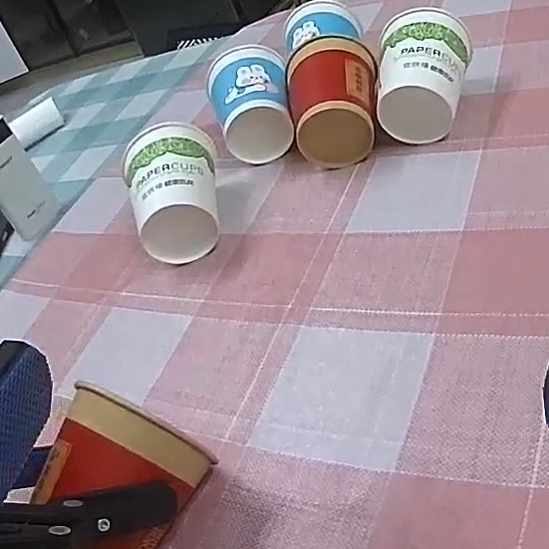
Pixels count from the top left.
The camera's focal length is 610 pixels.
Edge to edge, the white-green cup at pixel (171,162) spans 59 millimetres.
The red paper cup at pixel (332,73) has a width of 62 millimetres.
